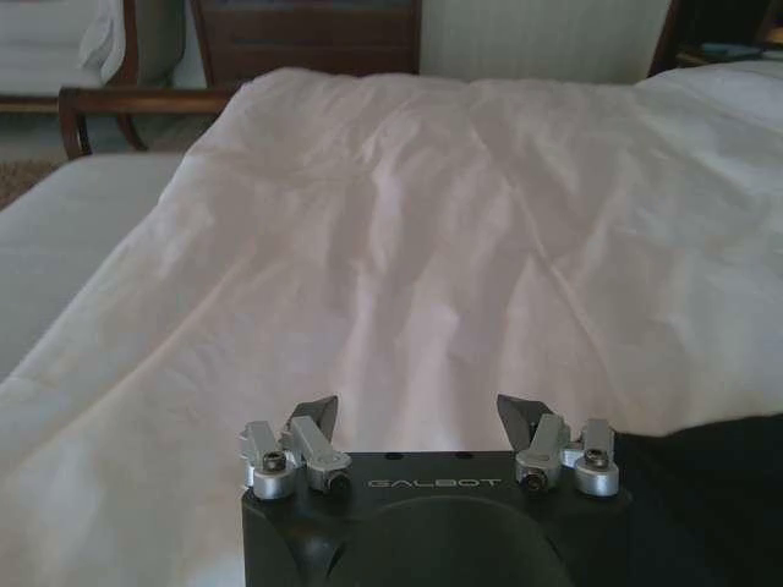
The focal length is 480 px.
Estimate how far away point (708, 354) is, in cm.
40.8
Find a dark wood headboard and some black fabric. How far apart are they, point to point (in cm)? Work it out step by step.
Dark wood headboard: at (248, 37), depth ≈ 241.6 cm
Black fabric: at (705, 483), depth ≈ 29.7 cm
Difference in the image plane ≈ 171.3 cm
Depth difference = 241.6 − 29.7 = 211.9 cm
Distance = √(difference in the image plane² + depth difference²) = √(171.3² + 211.9²) = 272.5 cm
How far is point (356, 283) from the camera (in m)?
0.481
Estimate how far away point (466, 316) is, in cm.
43.6
